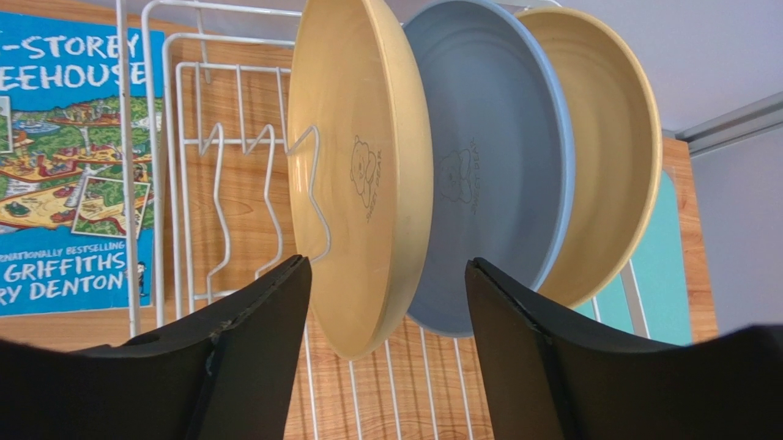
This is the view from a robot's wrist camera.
the blue plate at x=497, y=184 distance along gripper axis: 5.8 centimeters
fingertip distance (the blue book at x=56, y=166): 23.8 centimeters
the blue plate at x=497, y=184 L/R: right
